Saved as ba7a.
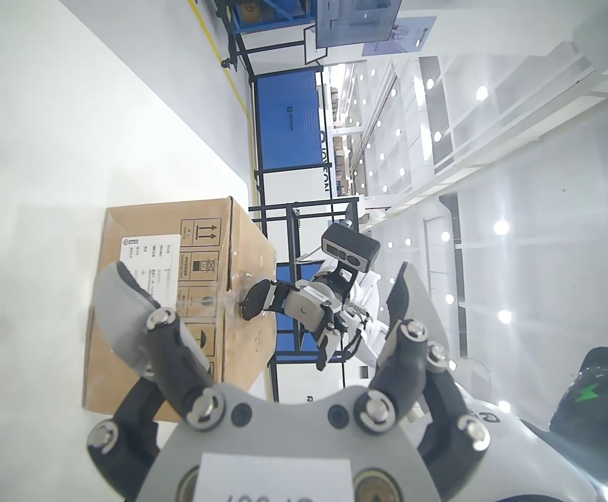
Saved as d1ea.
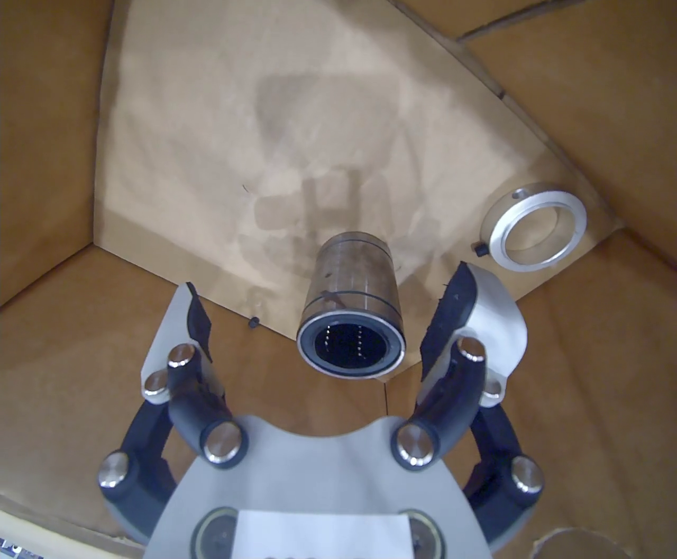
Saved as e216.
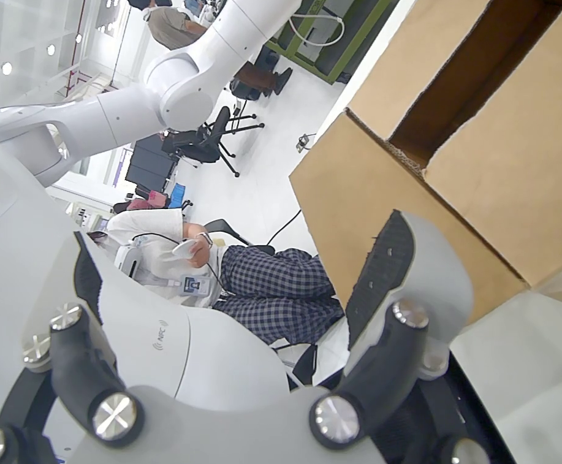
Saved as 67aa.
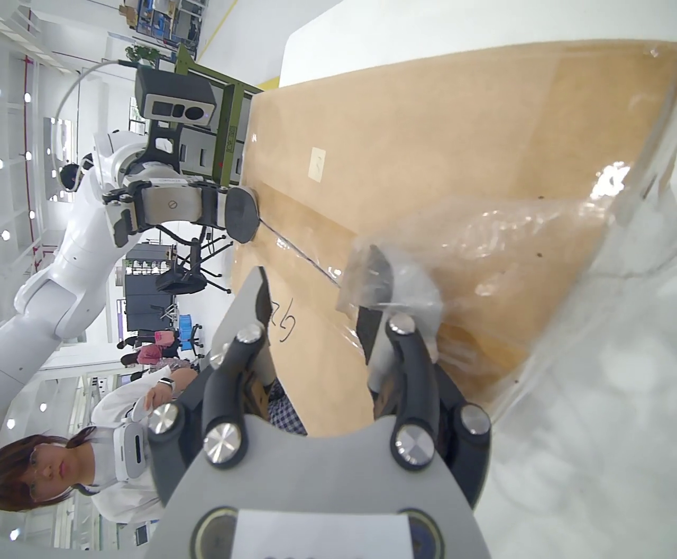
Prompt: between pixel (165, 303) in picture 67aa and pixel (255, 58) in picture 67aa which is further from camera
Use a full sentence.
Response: Checking pixel (165, 303) in picture 67aa against pixel (255, 58) in picture 67aa, the farther from the camera turns out to be pixel (165, 303) in picture 67aa.

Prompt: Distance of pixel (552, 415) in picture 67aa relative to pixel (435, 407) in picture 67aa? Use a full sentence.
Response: Pixel (552, 415) in picture 67aa lies at a distance from pixel (435, 407) in picture 67aa of about 0.21 meters.

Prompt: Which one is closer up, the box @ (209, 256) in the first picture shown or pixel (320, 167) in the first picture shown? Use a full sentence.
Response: For the box @ (209, 256) in the first picture shown versus pixel (320, 167) in the first picture shown, closer to the camera is the box @ (209, 256) in the first picture shown.

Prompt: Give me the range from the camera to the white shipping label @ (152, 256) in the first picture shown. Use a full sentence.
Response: From where the picture was taken, the white shipping label @ (152, 256) in the first picture shown is about 0.25 meters away.

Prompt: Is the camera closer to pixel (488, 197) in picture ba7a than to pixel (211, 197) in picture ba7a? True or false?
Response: false

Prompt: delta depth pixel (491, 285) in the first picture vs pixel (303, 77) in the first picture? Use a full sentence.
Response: Depth-wise, pixel (491, 285) in the first picture exceeds pixel (303, 77) in the first picture by 0.75 meters.

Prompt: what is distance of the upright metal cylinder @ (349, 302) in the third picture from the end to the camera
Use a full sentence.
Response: The camera's distance to the upright metal cylinder @ (349, 302) in the third picture from the end comes out to 0.11 meters.

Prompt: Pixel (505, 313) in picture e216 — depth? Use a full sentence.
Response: Along the camera's viewing axis, pixel (505, 313) in picture e216 is 0.33 meters out.

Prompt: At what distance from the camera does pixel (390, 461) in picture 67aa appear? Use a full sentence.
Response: The distance between the lens and pixel (390, 461) in picture 67aa is 0.05 meters.

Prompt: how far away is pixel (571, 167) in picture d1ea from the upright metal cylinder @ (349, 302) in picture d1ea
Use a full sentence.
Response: As the crow flies, the upright metal cylinder @ (349, 302) in picture d1ea to pixel (571, 167) in picture d1ea is 0.13 meters.

